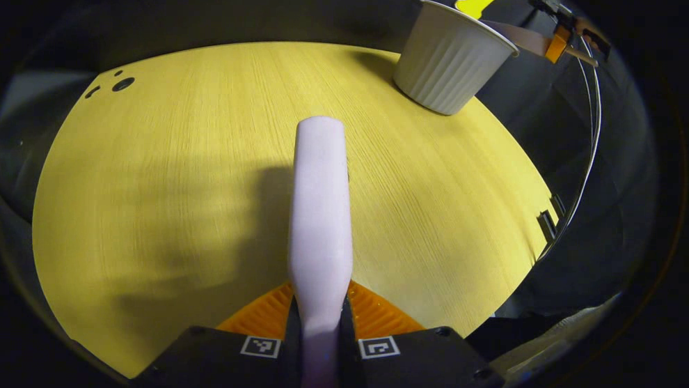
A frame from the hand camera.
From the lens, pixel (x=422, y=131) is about 33 cm away.
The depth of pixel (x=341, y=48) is 41 cm.
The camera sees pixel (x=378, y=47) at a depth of 45 cm.
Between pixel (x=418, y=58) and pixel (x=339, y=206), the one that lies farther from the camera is pixel (x=418, y=58).
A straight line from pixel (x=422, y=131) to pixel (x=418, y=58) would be 15 cm long.
